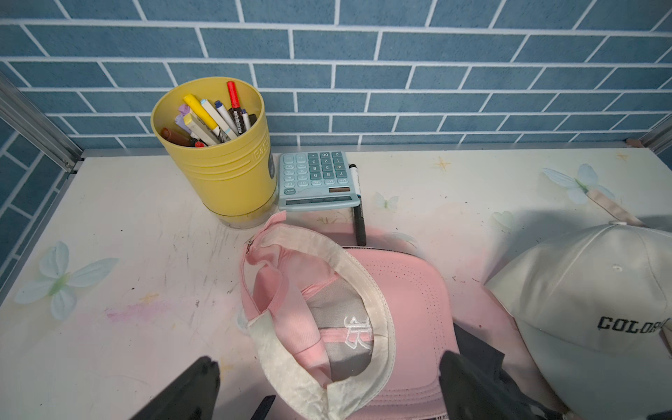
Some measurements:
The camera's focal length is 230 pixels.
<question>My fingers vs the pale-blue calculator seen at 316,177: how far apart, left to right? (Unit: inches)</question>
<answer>0.8 inches left</answer>
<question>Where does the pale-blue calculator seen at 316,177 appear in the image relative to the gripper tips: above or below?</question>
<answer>above</answer>
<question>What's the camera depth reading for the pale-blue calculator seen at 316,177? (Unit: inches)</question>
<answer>15.1 inches</answer>
